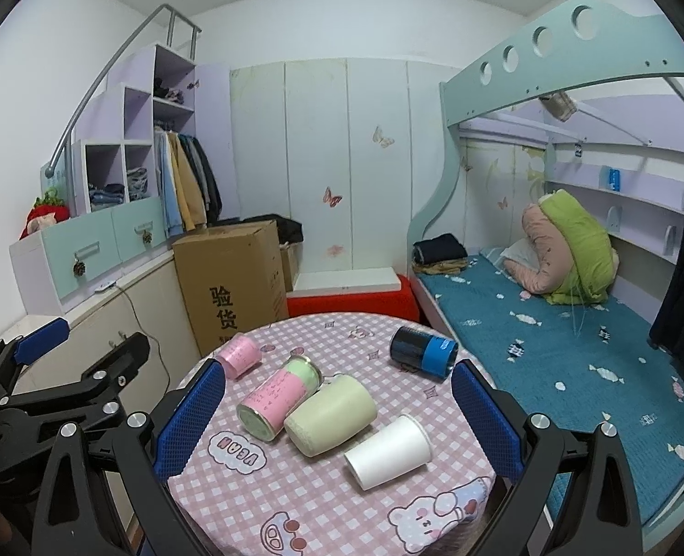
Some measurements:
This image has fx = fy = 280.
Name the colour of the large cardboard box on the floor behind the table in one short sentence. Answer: The large cardboard box is brown.
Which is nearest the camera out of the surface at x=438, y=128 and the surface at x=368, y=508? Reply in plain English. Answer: Of the surface at x=438, y=128 and the surface at x=368, y=508, the lower depth value goes to the surface at x=368, y=508.
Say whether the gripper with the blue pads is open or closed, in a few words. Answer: It is open.
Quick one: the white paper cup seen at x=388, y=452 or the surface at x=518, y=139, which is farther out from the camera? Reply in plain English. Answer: From the camera's viewpoint, the farther of the surface at x=518, y=139 and the white paper cup seen at x=388, y=452 is the surface at x=518, y=139.
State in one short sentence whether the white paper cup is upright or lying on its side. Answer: The white paper cup is lying on its side.
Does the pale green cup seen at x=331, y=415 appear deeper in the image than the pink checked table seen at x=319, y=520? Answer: yes
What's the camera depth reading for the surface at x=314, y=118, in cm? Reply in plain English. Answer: The camera sees the surface at x=314, y=118 at a depth of 160.2 centimeters.
